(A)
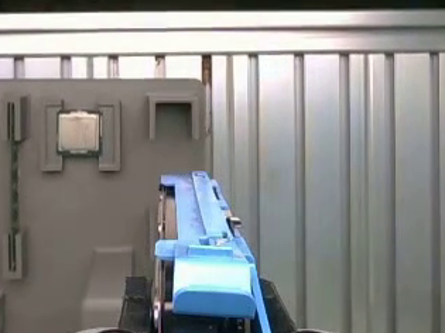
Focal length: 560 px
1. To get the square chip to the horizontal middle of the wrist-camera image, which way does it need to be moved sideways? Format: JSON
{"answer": "right"}
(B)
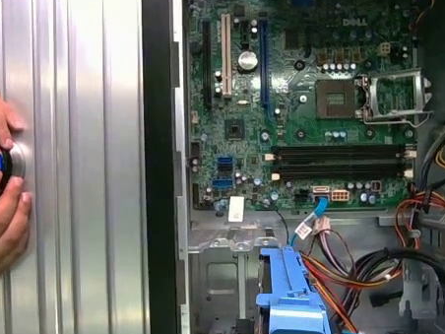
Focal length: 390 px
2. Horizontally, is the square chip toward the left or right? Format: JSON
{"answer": "right"}
